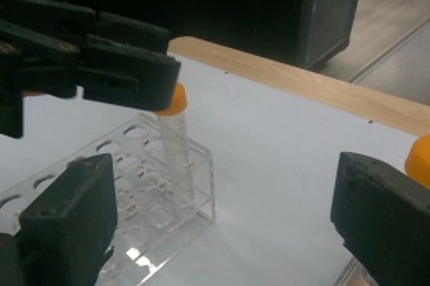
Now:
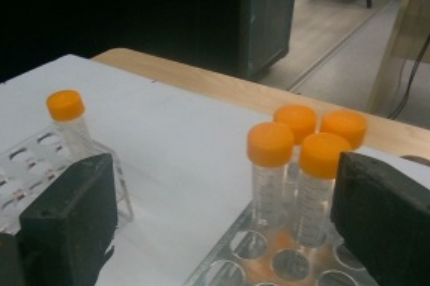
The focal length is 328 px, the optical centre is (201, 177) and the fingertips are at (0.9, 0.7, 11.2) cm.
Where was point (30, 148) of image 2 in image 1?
[116, 140]
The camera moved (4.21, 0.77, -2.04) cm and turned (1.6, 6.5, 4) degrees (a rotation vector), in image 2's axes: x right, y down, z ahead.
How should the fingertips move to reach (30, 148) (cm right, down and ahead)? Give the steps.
Match in image 1: (116, 140)
Lens distortion: small
Without the rotation = (116, 140) rotated by (-1.6, -6.5, -4) degrees = (73, 156)
Parallax in x = 73 - 30 = 43 px
Pixels from centre = 73 - 201 = -128 px
Depth = (focal length * move right - pixels from centre * move ahead) / parallax = (328 * 4.21 - (-128) * (-2.04)) / 43 = (1380.88 - 261.12) / 43 = 1119.76 / 43 = 26.0 cm
Right of the camera = (x - centre x) * depth / focal length = (30 - 201) * 26.0 / 328 = -13.6 cm
Down from the camera = (y - centre y) * depth / focal length = (148 - 177) * 26.0 / 328 = -2.3 cm
From the fingertips = (right, down, depth) - fingertips = (-13.6, -2.3, 26.0) - (0.9, 0.7, 11.2) = (-14.5, -3.0, 14.8) cm
Between the fingers? no
